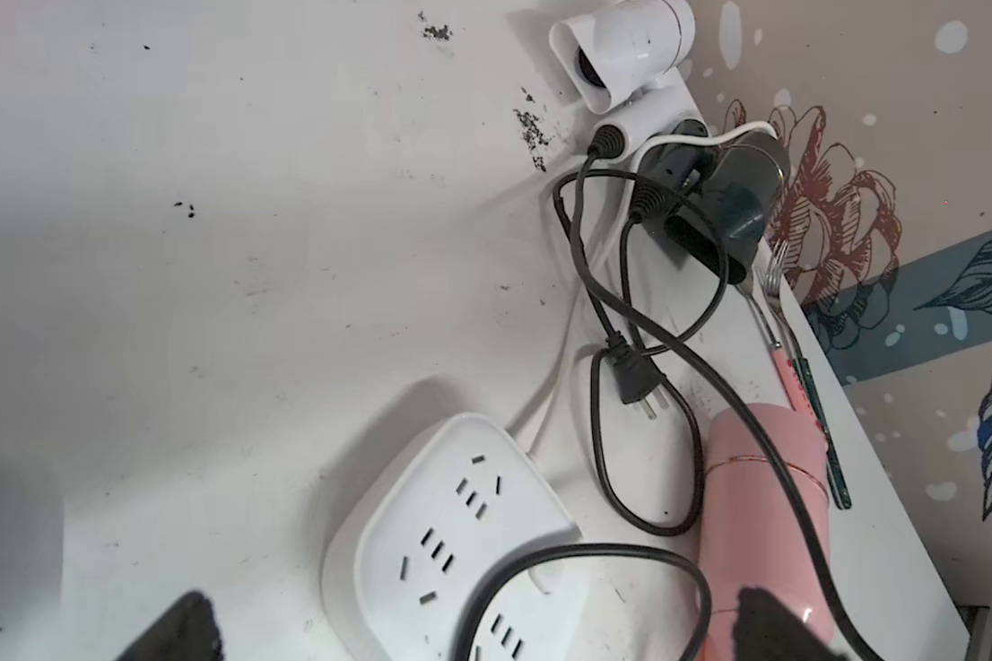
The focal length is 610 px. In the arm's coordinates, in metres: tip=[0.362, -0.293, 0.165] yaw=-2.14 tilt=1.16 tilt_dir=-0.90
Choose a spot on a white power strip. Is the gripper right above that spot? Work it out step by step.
White power strip: at (459, 505)
Spot straight below the gripper: (199, 660)
Offset right in the image ~ 0.079 m
Offset up in the image ~ 0.051 m
Image right, in the arm's axes = (cos(yaw), sin(yaw)) = (cos(-2.14), sin(-2.14)) = (-0.539, -0.842)
Image up, in the arm's axes = (-sin(yaw), cos(yaw)) = (0.842, -0.539)
Move = offset right * image right + offset up * image up = 0.079 * (-0.539, -0.842) + 0.051 * (0.842, -0.539) = (0.000, -0.094) m
Goal = tip + move = (0.362, -0.293) + (0.000, -0.094) = (0.362, -0.387) m
Distance to move = sqrt(0.000**2 + (-0.094)**2) = 0.094 m
Lined up (within 0.02 m)? 0.094 >= 0.02, so no
